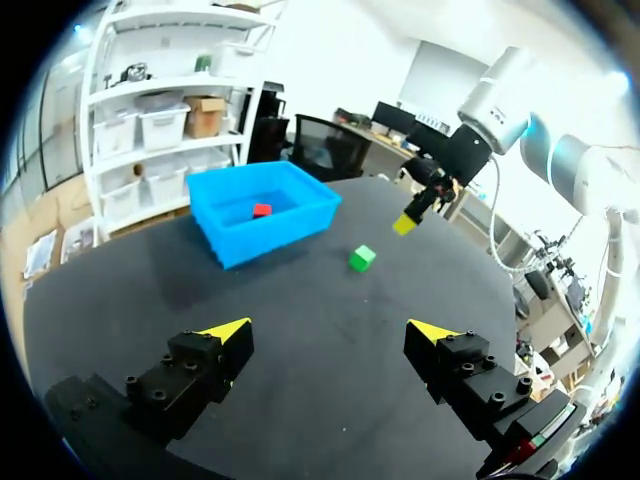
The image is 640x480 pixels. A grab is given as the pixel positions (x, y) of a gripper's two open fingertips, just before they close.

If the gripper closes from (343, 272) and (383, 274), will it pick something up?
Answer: No

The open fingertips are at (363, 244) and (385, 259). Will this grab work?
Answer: No

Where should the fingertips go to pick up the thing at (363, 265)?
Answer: [[349, 253], [372, 271]]

